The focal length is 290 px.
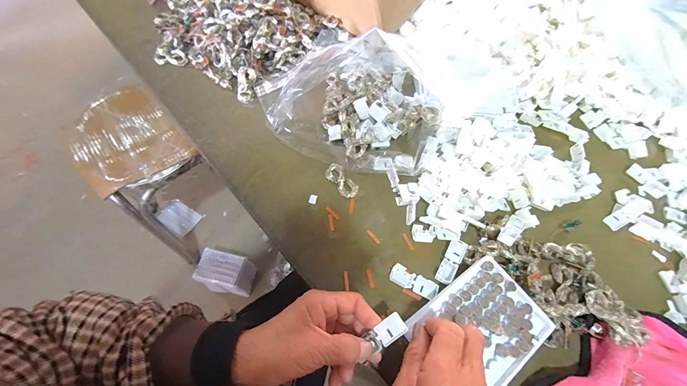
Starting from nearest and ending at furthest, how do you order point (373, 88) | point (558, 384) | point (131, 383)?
1. point (131, 383)
2. point (558, 384)
3. point (373, 88)

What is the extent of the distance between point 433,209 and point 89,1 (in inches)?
26.54

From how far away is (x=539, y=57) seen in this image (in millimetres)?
499

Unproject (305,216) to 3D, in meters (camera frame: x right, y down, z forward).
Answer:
(-0.047, 0.029, 0.370)

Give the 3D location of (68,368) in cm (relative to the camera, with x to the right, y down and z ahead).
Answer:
(-22.4, 14.3, 24.1)

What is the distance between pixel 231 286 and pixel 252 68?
24.84 inches

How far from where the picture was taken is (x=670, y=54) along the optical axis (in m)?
0.50

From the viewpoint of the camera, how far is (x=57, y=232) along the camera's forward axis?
3.284ft

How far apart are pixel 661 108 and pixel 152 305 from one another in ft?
2.55

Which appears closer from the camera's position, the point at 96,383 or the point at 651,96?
the point at 96,383

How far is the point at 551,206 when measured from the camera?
39.2 cm

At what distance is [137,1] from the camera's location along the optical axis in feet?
1.69

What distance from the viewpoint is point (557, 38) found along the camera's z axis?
0.50 m

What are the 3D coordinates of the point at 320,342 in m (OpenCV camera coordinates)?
(-0.019, 0.128, 0.252)

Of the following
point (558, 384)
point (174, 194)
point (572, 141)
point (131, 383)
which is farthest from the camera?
point (174, 194)

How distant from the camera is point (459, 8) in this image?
497 mm

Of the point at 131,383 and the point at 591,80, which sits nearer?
the point at 131,383

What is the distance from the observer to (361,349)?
0.870 ft

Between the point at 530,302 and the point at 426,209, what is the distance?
0.15m

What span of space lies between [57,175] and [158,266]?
529 millimetres

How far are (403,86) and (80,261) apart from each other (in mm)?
1173

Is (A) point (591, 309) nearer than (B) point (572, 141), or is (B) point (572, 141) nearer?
(A) point (591, 309)

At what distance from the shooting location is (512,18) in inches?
19.94
